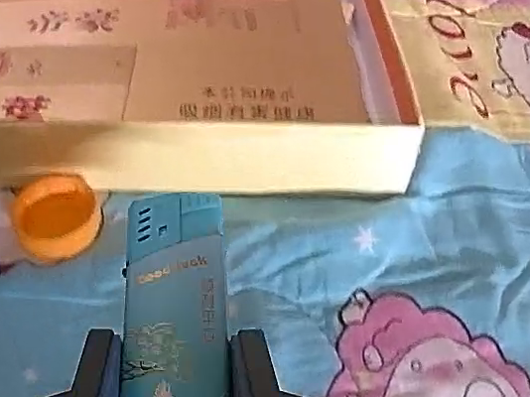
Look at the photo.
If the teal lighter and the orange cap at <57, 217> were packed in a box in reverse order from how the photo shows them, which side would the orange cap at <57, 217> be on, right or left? right
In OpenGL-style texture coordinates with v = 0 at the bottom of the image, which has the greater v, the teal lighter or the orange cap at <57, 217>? the orange cap
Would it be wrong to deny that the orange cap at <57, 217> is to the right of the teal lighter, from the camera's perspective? no
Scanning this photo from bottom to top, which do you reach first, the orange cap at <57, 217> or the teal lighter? the teal lighter
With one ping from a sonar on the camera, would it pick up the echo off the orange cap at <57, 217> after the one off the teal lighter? yes
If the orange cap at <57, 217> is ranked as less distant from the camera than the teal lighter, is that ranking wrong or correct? wrong
